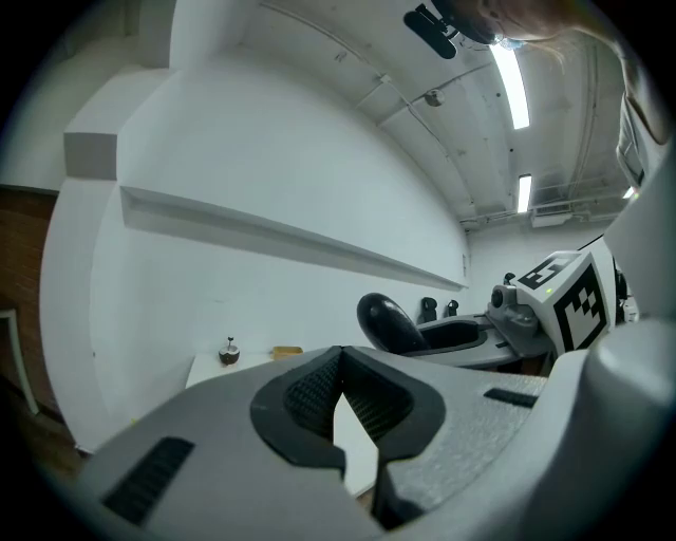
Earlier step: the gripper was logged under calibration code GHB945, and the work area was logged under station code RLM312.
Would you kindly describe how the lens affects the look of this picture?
Wide fisheye distortion with dark corners.

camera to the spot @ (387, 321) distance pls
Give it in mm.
I'd estimate 127mm.

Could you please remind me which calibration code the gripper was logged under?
GHB945

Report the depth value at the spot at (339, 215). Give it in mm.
1048mm.

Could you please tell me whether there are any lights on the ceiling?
Yes, there are bright lights on the ceiling.

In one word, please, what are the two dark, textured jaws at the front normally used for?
Gripping

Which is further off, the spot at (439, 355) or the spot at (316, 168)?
The spot at (316, 168), by depth.

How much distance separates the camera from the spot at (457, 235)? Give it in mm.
Roughly 3033mm from the viewpoint.

